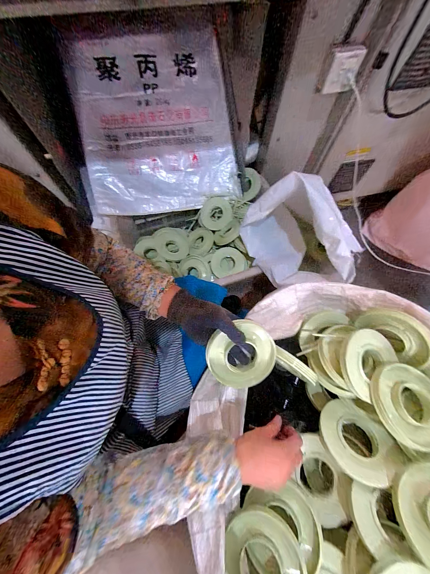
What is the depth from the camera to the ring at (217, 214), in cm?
87.6
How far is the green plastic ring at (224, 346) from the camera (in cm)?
39.5
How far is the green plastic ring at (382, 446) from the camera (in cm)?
38.2
